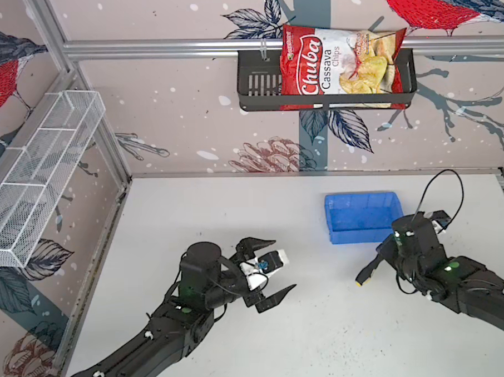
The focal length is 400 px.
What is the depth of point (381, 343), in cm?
90.0
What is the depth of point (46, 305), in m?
0.903
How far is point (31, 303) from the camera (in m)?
0.859
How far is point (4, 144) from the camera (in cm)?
78.9
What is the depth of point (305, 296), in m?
0.979
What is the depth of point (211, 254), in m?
0.669
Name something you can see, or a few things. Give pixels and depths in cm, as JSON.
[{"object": "red cassava chips bag", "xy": [316, 60], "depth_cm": 89.1}, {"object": "blue plastic bin", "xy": [352, 219], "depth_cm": 111.0}, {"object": "white wire mesh shelf", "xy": [14, 221], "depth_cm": 72.6}]
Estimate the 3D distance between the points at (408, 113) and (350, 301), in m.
0.544
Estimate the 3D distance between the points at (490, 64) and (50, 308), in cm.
120.1
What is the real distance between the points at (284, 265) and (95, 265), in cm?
65.2
